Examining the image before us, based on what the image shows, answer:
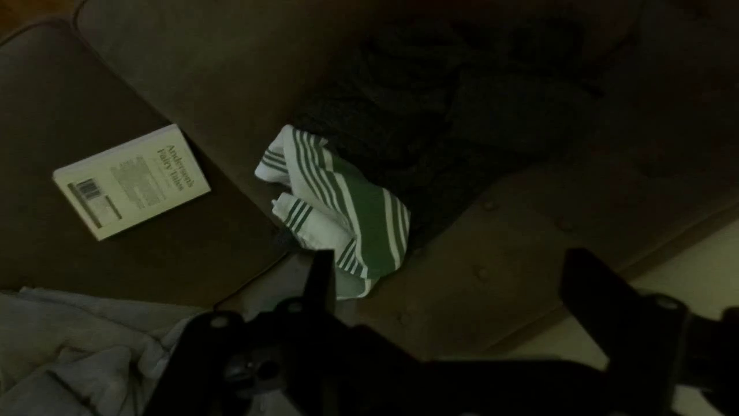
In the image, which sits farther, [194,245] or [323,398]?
[194,245]

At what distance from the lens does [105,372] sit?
0.81 meters

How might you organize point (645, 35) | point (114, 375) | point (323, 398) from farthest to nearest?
point (114, 375)
point (645, 35)
point (323, 398)

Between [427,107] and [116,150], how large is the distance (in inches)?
19.70

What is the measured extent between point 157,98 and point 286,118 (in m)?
0.21

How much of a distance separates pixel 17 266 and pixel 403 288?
66.5cm

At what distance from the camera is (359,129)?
2.150 ft

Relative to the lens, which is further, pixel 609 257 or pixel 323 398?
pixel 609 257

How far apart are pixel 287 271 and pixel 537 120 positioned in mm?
576

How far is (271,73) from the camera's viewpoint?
67.0 centimetres

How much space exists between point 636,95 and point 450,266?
0.44 m

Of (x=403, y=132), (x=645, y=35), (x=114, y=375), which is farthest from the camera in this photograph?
(x=114, y=375)

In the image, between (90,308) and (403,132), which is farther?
(90,308)

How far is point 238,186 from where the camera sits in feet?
2.56

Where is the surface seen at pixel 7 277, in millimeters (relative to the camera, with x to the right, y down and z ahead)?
(-625, 115, 727)

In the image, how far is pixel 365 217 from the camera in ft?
2.26

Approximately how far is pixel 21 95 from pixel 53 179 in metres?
0.13

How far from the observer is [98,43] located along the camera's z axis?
2.079 ft

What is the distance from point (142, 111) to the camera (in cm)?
69.6

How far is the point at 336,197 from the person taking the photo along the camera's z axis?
0.68m

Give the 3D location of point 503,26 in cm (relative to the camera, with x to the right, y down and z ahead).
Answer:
(20.1, -28.2, 64.8)

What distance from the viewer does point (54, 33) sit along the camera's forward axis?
0.62 m

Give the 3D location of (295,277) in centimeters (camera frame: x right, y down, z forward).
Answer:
(-16.2, 14.2, 89.7)
